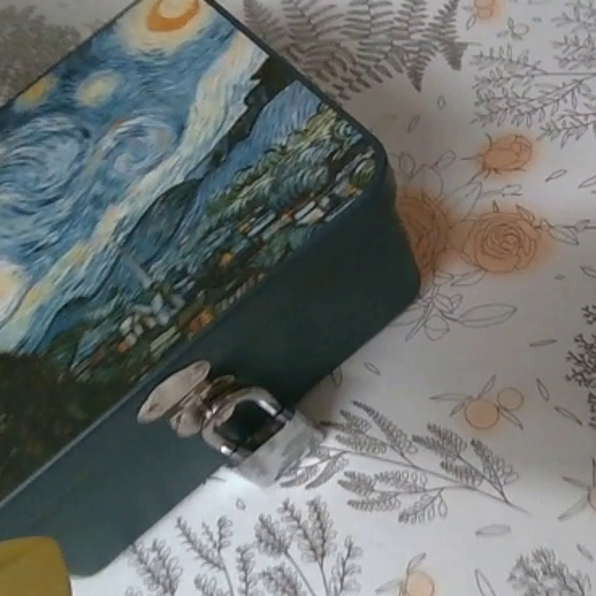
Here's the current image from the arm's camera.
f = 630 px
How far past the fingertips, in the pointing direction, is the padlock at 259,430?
Looks like 0.099 metres.
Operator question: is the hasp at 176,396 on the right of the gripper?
No
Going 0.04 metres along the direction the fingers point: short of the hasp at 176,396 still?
Yes
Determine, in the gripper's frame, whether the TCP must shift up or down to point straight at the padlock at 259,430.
Go down.
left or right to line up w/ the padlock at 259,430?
Left.
